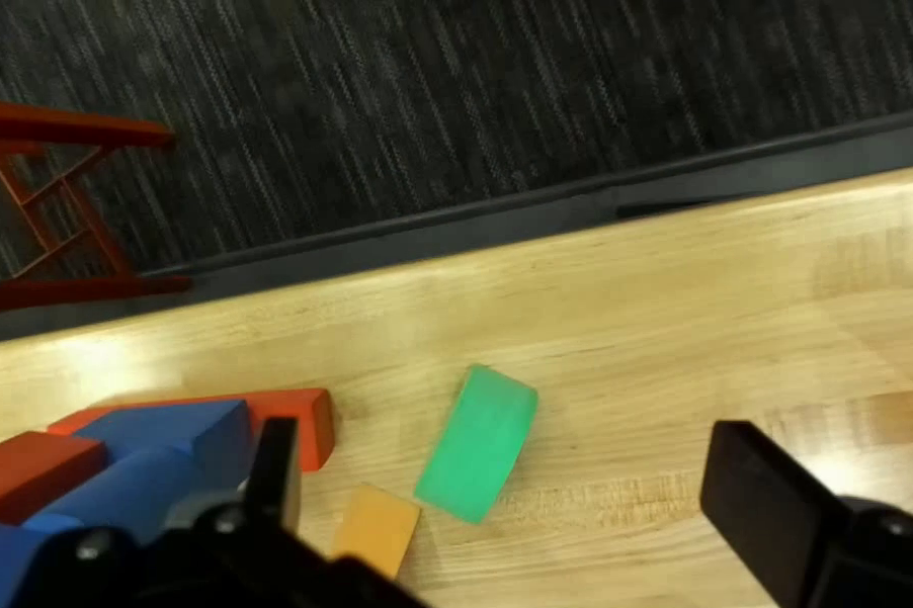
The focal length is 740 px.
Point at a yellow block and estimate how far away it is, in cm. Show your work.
Position in the image: (379, 522)
Edges: (343, 518), (407, 543)
Span in pixels = sqrt((407 - 343)^2 + (543 - 518)^2) = 69 px
Physical span: about 3.8 cm
Depth = focal length * physical span / span in pixels = 740 * 3.8 / 69 = 40.8 cm
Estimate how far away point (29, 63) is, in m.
1.376
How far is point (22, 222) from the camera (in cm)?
141.6
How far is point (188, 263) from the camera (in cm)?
142.8
